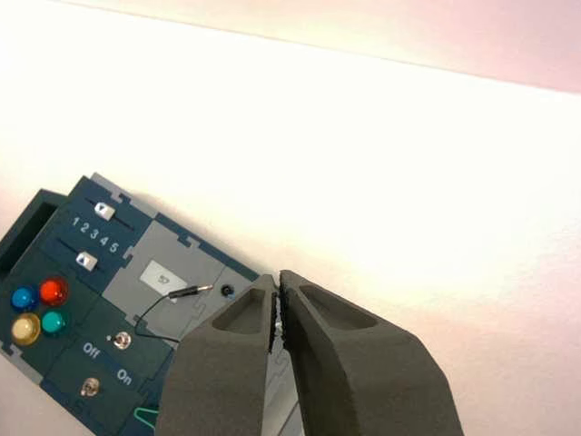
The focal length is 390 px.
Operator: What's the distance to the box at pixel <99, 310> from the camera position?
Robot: 39.3 centimeters.
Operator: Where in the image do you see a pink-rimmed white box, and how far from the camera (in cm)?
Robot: Not found.
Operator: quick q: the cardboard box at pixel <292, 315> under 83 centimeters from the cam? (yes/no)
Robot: Can't see any cardboard box.
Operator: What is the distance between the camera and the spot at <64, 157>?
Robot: 53.8 centimeters.
